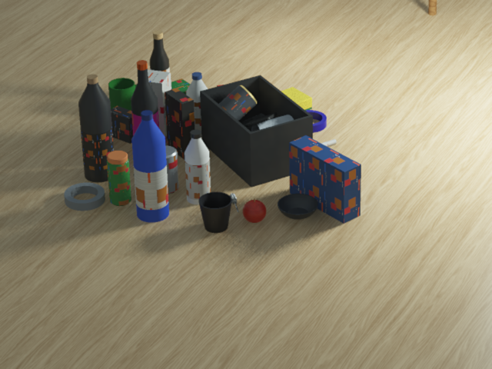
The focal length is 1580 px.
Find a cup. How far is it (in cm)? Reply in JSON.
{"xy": [215, 211], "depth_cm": 415.1}
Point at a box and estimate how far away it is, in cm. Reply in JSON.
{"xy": [179, 120], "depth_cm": 449.3}
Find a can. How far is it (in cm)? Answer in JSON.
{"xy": [238, 102], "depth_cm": 450.9}
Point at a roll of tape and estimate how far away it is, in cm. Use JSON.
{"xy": [84, 190], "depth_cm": 439.0}
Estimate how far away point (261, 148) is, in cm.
435.9
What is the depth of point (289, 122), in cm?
436.7
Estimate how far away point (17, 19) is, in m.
5.409
